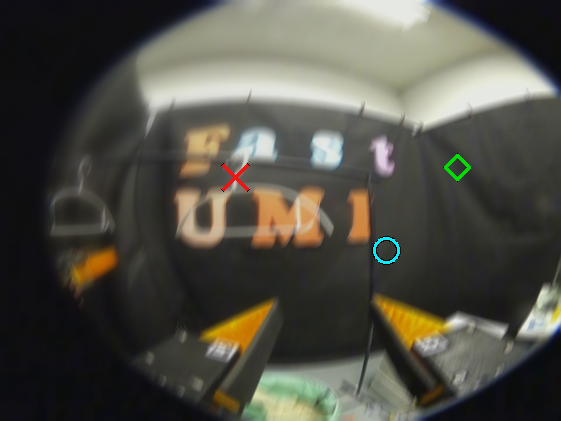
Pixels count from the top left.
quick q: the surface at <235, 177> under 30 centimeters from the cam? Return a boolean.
false
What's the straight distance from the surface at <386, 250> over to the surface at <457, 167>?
The real-world distance between the surface at <386, 250> and the surface at <457, 167> is approximately 90.5 centimeters.
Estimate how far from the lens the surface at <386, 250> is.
Seen from the camera, the surface at <386, 250> lies at a depth of 106.5 centimeters.
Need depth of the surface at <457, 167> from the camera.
Measured from the camera, the surface at <457, 167> is 85.8 centimeters away.
